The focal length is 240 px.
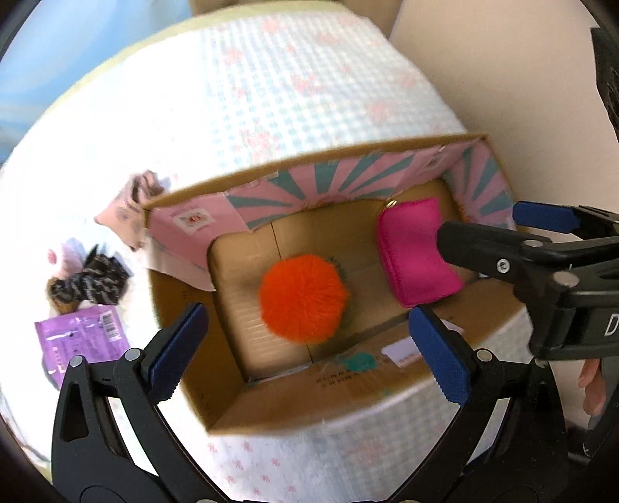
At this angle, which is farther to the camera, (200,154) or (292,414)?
(200,154)

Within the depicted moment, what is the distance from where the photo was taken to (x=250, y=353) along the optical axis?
201mm

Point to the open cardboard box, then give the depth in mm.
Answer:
[270,391], 161 mm

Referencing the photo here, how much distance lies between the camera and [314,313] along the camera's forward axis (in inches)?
6.71

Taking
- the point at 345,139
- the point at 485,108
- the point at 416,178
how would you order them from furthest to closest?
the point at 485,108
the point at 345,139
the point at 416,178

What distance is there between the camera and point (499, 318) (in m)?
0.129

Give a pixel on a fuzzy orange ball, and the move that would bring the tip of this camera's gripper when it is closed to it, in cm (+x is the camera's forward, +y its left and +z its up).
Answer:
[302, 298], offset (3.8, 0.5, -0.9)

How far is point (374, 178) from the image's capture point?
0.679ft

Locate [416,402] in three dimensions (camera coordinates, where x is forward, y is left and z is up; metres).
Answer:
(0.197, -0.119, -0.182)

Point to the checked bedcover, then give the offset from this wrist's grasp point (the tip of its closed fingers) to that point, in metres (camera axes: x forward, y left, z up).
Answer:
(270, 85), offset (0.155, 0.055, 0.251)

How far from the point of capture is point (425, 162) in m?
0.207

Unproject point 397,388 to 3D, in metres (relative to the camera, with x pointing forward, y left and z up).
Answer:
(0.111, -0.051, -0.087)

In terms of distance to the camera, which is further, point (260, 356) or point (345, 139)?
point (345, 139)

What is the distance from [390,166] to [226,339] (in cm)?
21.8

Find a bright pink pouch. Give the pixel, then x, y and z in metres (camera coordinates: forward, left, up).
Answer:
(416, 252), at (0.211, -0.102, -0.013)

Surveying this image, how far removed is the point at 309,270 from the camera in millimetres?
171

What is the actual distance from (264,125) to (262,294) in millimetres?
205

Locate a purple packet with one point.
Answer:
[83, 334]

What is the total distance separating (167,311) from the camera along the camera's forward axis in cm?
13.2

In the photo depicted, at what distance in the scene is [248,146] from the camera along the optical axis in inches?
10.25

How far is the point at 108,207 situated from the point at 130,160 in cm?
9.6

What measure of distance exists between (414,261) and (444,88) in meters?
0.518
